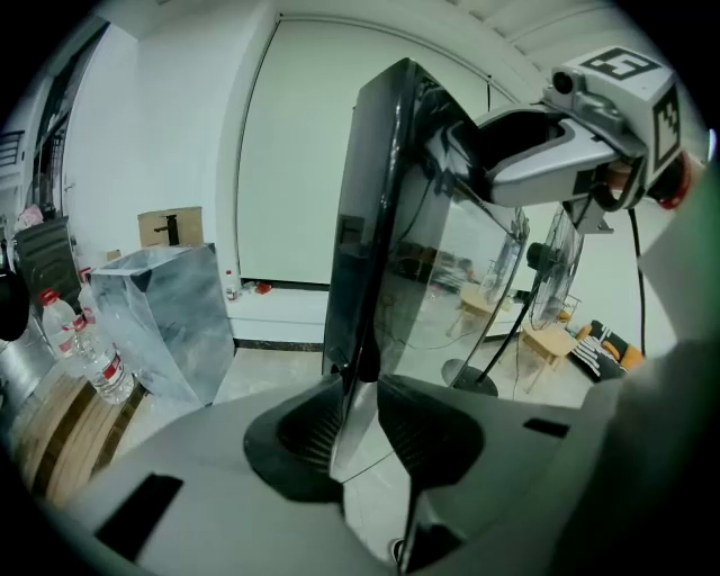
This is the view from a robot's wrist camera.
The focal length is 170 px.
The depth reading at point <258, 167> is 84.1 centimetres.
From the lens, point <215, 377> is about 78.7 centimetres away.
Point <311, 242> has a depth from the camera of 112.8 centimetres.
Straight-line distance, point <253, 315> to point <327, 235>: 75.3 centimetres.
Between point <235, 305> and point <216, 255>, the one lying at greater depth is point <235, 305>.
